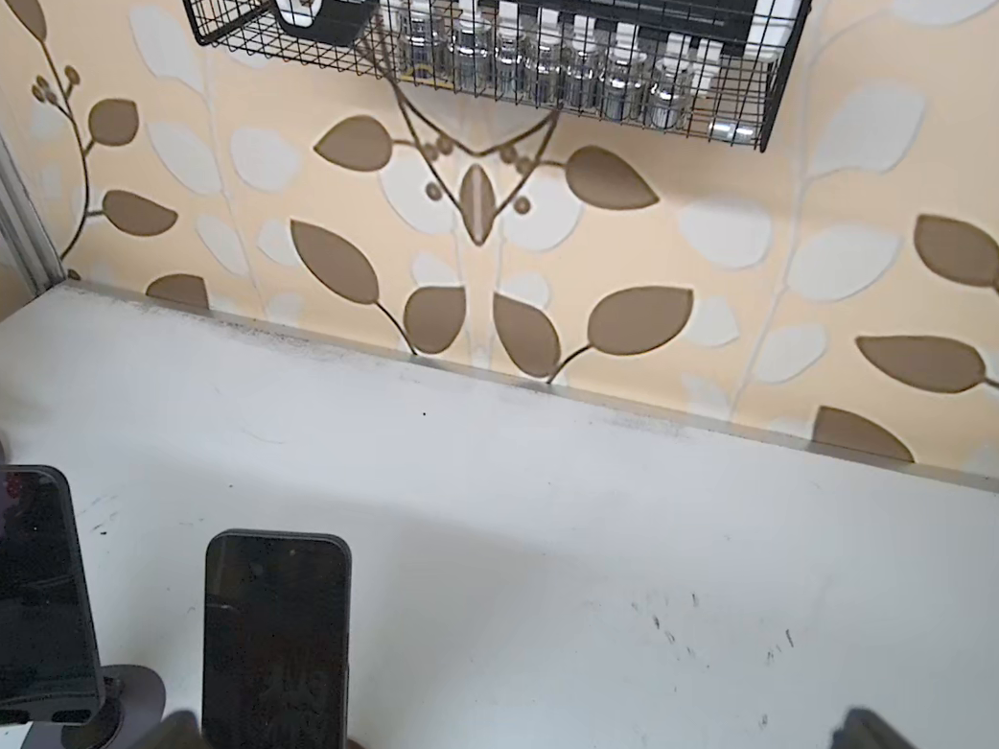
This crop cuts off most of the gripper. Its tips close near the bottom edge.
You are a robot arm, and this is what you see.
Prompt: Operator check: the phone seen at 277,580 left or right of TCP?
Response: Left, that's it.

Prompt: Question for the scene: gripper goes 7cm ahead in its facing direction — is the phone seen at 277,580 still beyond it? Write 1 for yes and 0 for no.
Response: 1

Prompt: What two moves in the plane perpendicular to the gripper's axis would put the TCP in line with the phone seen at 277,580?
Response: You'd move 11.6cm left and 13.9cm down.

